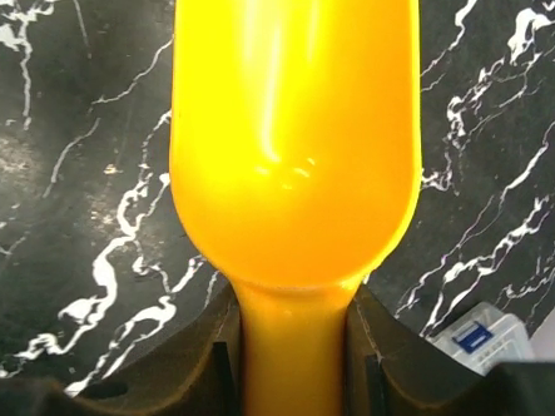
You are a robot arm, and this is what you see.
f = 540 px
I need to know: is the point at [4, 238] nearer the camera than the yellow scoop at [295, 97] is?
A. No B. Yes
A
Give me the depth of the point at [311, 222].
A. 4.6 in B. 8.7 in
A
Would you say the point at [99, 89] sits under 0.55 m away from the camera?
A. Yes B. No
A
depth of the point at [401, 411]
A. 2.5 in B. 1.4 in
A
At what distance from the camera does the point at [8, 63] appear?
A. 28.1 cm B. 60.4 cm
A
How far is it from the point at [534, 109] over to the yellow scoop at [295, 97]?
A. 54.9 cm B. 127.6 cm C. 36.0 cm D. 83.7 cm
C
